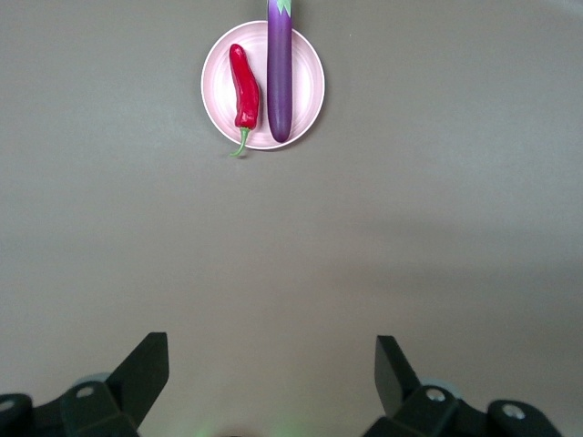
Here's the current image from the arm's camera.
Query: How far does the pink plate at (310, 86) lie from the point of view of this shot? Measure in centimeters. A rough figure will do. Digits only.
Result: 57
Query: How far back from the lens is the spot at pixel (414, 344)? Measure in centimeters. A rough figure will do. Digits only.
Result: 65
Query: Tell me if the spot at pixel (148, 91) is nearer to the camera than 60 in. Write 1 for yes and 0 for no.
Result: 1
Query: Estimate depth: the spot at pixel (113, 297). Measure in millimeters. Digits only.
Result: 644
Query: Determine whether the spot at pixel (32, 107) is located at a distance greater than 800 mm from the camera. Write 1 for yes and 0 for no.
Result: 0
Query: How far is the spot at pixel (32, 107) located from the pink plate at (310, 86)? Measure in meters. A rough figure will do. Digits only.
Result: 0.47
